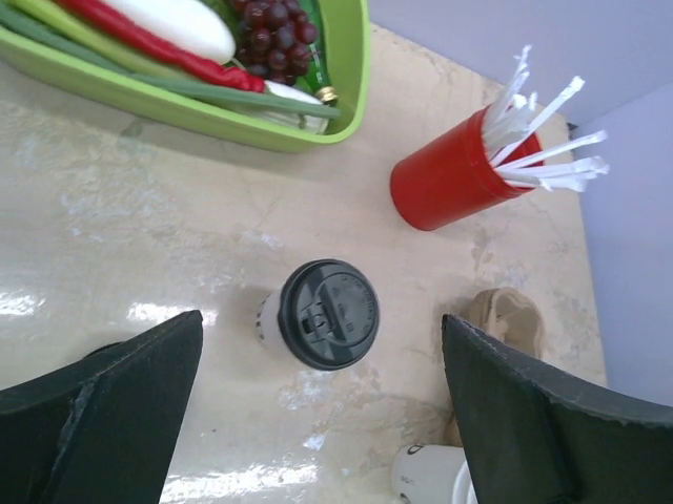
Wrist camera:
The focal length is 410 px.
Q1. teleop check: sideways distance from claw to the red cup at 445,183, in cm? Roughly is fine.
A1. 13 cm to the right

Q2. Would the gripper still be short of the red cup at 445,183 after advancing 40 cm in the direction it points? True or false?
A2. false

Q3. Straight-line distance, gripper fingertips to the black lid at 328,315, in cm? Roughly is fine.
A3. about 18 cm

